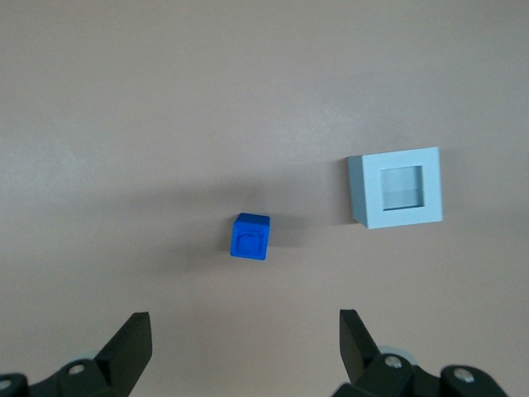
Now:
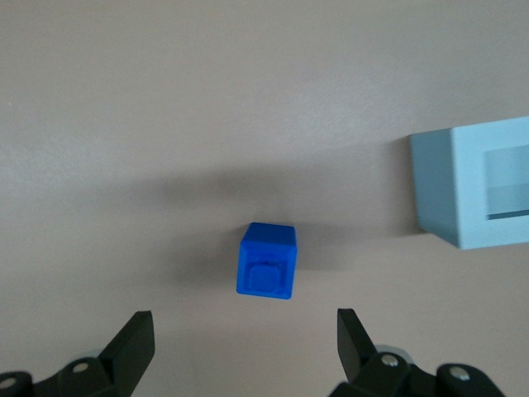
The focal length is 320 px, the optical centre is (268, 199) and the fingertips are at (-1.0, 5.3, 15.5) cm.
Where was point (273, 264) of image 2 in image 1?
[254, 235]
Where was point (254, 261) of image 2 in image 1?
[242, 234]
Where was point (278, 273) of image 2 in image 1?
[257, 241]
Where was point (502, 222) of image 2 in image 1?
[391, 212]
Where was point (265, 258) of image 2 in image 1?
[249, 232]
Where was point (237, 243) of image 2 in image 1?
[231, 226]
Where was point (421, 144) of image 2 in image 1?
[351, 163]
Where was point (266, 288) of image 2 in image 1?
[249, 250]
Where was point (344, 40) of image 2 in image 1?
[305, 94]
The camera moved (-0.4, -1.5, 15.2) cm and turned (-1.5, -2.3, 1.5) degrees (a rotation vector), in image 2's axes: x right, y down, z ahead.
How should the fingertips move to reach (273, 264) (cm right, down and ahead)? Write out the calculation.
Same point in image 1: (254, 235)
Lens distortion: small
Without the rotation = (254, 235) rotated by (1.5, 2.3, -1.5) degrees = (268, 227)
Shift in y = 227 − 264 = -37 px
Pixels from centre = 227 − 199 = 28 px
Depth = (focal length × move down − pixels from centre × move ahead) ÷ shift = (320 × (-1.5) − 28 × 15.2) ÷ (-37) = (-480 − 425.6) ÷ (-37) = -905.6 ÷ (-37) = 24.5 cm
Right of the camera = (x − centre x) × depth ÷ focal length = (273 − 268) × 24.5 ÷ 320 = 0.4 cm
Down from the camera = (y − centre y) × depth ÷ focal length = (264 − 199) × 24.5 ÷ 320 = 5.0 cm
From the fingertips = (right, down, depth) − fingertips = (0.4, 5.0, 24.5) − (-1.0, 5.3, 15.5) = (1.4, -0.3, 9.0) cm
Would closing now pinch that exact spot? no
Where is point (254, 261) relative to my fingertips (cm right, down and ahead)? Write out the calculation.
Same point in image 1: (242, 234)
Lens distortion: small
Without the rotation = (242, 234) rotated by (1.5, 2.3, -1.5) degrees = (256, 226)
Shift in y = 226 − 261 = -35 px
Pixels from centre = 226 − 199 = 27 px
Depth = (focal length × move down − pixels from centre × move ahead) ÷ shift = (320 × (-1.5) − 27 × 15.2) ÷ (-35) = (-480 − 410.4) ÷ (-35) = -890.4 ÷ (-35) = 25.4 cm
Right of the camera = (x − centre x) × depth ÷ focal length = (254 − 268) × 25.4 ÷ 320 = -1.1 cm
Down from the camera = (y − centre y) × depth ÷ focal length = (261 − 199) × 25.4 ÷ 320 = 4.9 cm
From the fingertips = (right, down, depth) − fingertips = (-1.1, 4.9, 25.4) − (-1.0, 5.3, 15.5) = (-0.1, -0.4, 9.9) cm
Would closing now pinch that exact spot? no
